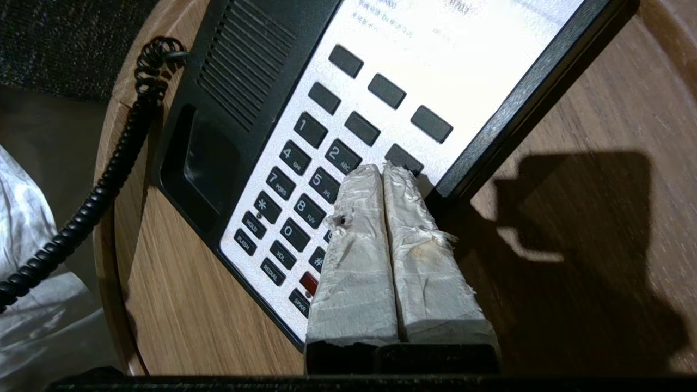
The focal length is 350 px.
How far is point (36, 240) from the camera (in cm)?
39.7
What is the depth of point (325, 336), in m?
0.070
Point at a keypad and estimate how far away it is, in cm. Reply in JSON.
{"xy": [308, 210], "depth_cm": 16.1}
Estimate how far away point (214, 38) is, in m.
0.173
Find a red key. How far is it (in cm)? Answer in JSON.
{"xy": [308, 282], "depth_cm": 16.6}
